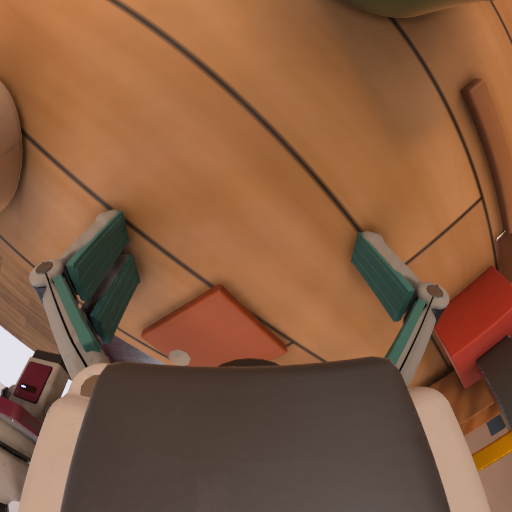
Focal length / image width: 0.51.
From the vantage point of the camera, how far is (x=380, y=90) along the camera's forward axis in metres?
0.091

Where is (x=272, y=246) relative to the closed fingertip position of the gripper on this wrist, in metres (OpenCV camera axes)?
(0.014, 0.000, 0.000)

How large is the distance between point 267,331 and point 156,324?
2.79 inches

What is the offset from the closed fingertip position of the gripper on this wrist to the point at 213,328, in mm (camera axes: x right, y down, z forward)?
(-20, 49, 21)

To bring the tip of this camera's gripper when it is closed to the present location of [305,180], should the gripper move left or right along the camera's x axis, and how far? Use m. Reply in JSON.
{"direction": "right", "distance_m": 0.028}

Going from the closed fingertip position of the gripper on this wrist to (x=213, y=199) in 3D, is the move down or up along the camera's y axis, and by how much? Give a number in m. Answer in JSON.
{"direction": "up", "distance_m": 0.021}

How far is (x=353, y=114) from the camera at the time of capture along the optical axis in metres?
0.098

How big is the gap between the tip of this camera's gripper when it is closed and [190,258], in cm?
2.9

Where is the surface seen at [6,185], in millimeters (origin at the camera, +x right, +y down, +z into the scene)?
(-129, -36, 89)

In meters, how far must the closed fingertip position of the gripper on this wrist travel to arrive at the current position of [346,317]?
0.086

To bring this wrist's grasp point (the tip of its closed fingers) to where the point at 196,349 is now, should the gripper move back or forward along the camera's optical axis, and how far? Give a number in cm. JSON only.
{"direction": "forward", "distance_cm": 3.2}

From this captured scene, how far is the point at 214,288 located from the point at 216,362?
6.5 centimetres

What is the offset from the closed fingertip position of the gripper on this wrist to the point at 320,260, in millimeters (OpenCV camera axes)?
(40, 8, 6)

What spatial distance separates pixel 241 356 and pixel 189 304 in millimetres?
55

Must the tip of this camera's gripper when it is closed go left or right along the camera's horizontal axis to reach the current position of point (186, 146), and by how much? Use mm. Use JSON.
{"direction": "left", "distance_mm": 24}

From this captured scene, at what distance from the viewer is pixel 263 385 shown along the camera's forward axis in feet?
0.068

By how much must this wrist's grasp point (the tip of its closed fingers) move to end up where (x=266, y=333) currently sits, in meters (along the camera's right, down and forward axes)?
(0.012, 0.053, 0.026)

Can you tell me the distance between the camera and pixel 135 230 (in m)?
0.125

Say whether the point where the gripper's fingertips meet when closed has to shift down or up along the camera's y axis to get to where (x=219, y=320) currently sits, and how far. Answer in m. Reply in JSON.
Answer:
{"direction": "down", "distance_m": 0.043}

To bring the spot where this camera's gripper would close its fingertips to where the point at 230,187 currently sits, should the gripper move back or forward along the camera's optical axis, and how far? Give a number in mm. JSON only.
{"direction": "back", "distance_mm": 17}
